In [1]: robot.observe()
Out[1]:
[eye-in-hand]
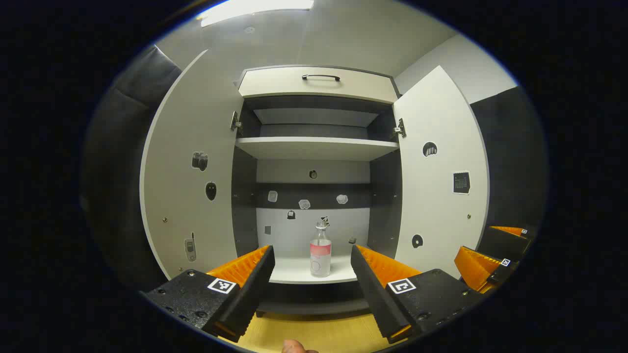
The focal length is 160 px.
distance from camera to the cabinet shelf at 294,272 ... 40.1 cm
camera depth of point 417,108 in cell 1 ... 29.5 cm
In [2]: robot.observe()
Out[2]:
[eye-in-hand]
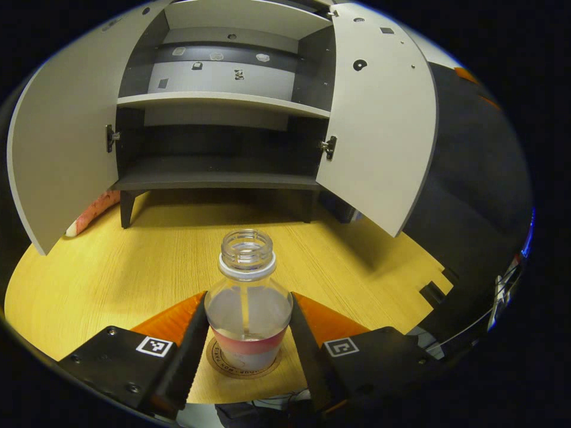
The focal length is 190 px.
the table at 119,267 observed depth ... 20.8 cm
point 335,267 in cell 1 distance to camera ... 43.0 cm
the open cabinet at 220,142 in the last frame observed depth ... 49.8 cm
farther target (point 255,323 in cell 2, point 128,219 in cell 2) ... point 128,219 in cell 2
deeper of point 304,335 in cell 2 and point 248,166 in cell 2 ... point 248,166 in cell 2
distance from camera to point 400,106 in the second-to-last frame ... 36.7 cm
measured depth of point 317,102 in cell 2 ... 41.2 cm
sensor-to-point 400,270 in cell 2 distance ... 36.3 cm
